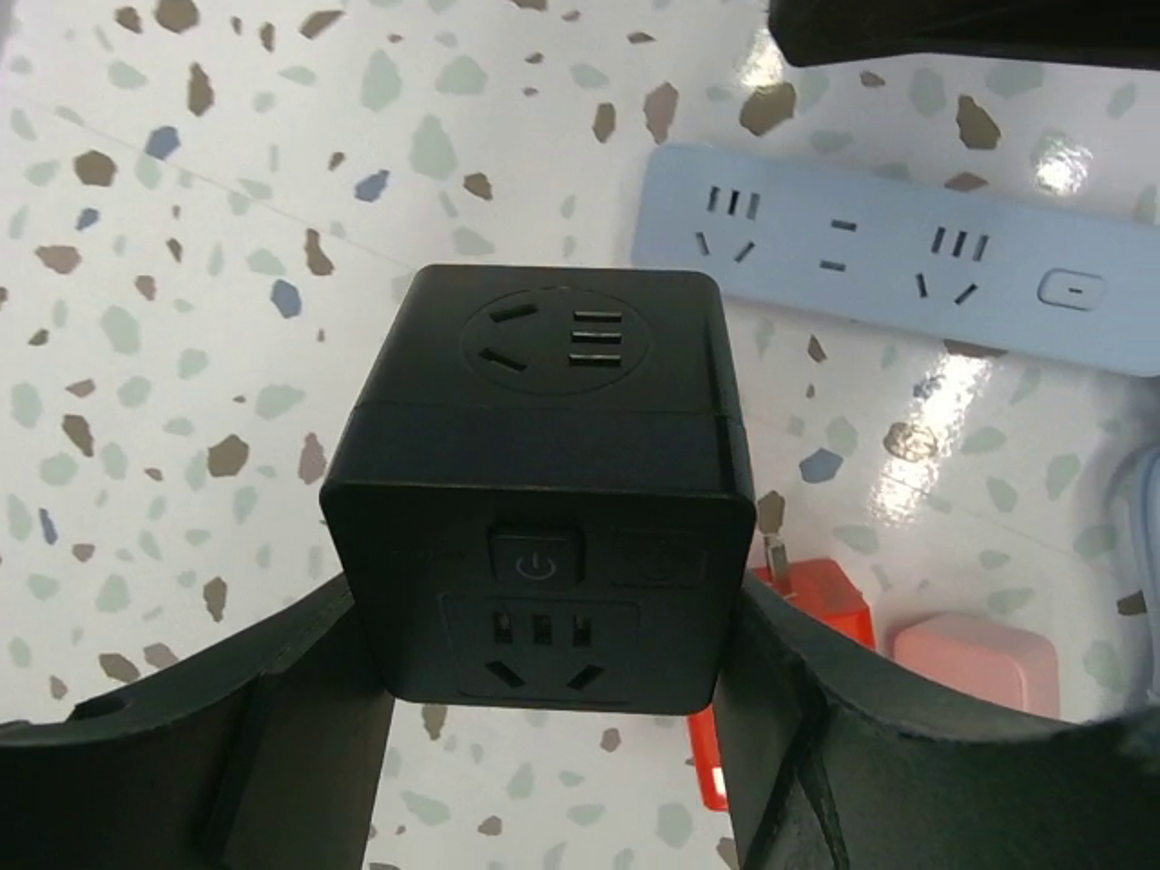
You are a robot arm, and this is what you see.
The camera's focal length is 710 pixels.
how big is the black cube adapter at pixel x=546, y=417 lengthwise 7.9 cm
